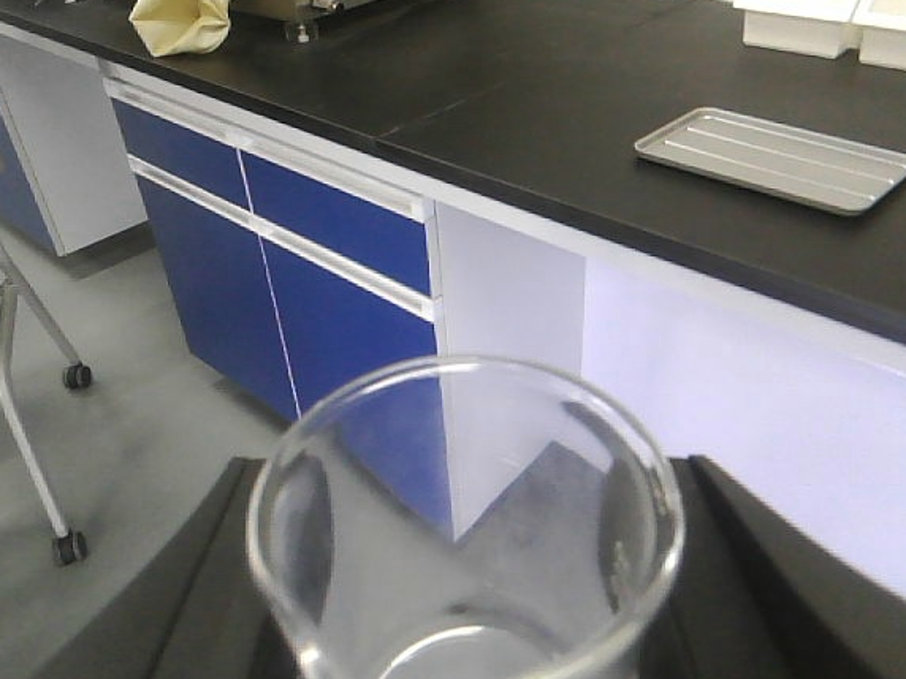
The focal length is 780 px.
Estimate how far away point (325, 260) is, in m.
1.15
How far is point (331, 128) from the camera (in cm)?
94.9
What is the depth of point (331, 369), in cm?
128.9
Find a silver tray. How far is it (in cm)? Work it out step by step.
Location: (837, 174)
Opposite edges: (658, 130), (890, 188)
Apparent size = √((890 − 658)² + (188 − 130)²) = 239 px
Real size ≈ 23.8 cm
Depth = focal length × real size / apparent size = 780 × 23.8 / 239 = 77.7 cm
